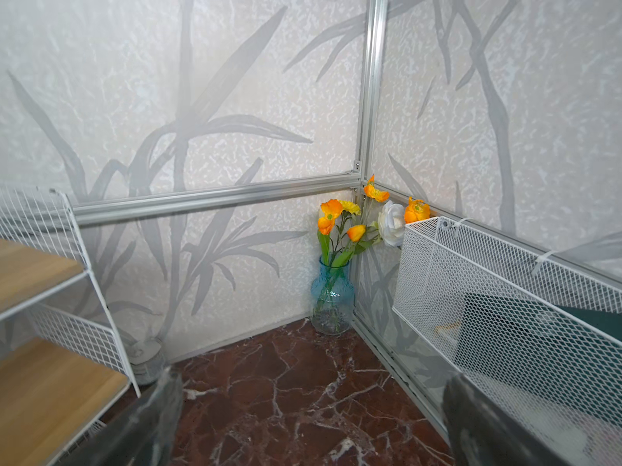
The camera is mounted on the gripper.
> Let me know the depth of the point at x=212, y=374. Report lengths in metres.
Somewhere near 0.625 m.
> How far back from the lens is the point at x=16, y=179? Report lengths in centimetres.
Estimated at 43.8 cm.
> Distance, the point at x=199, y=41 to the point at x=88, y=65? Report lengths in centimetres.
Roughly 18.1 cm.
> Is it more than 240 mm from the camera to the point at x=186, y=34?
yep
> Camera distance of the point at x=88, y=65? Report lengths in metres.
Looks like 0.426 m.
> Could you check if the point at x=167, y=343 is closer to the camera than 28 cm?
nope
